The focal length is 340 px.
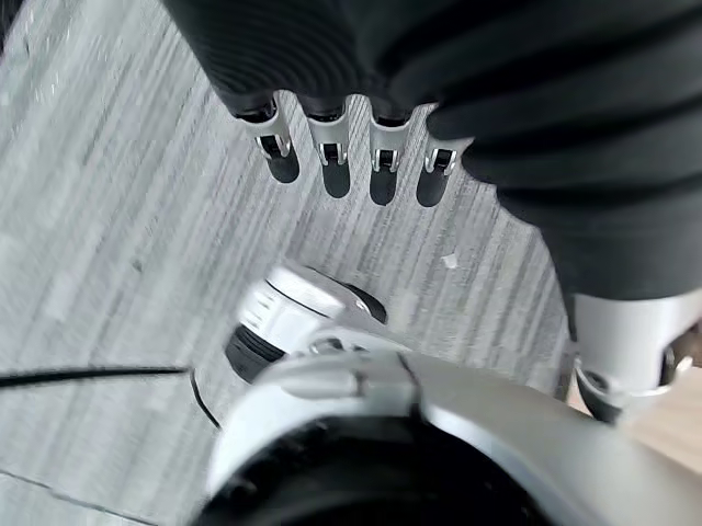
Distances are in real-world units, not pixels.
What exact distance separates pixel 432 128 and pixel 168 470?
674mm

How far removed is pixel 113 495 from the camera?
1.787 ft

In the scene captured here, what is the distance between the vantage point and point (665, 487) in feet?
0.22

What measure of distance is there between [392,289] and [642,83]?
56.3 cm

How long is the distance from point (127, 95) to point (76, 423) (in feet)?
1.70

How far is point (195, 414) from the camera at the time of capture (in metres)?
0.56

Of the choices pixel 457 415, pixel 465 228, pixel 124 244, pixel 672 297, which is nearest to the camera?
pixel 672 297

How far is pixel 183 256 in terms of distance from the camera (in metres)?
0.55

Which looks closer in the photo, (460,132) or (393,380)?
(460,132)

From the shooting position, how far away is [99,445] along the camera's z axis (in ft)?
1.77

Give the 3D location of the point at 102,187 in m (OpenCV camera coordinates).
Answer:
(-0.397, -0.147, 0.531)

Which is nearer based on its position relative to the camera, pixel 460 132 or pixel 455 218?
pixel 460 132

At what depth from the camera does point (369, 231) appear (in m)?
0.59

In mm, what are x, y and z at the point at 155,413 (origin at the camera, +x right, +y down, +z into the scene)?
(-326, 211, 550)

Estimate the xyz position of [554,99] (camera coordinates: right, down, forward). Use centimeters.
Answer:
(2.6, -2.5, 4.6)

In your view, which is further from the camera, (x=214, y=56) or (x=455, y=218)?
(x=455, y=218)

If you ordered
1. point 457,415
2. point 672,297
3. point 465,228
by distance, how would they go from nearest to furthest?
point 672,297
point 457,415
point 465,228

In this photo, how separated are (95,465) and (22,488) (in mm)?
118

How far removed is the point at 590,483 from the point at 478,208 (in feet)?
1.99

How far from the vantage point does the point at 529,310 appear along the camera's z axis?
2.106 ft

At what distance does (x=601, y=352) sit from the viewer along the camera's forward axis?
0.07 meters

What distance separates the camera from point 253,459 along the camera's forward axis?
0.261ft

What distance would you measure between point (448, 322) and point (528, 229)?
0.753 ft
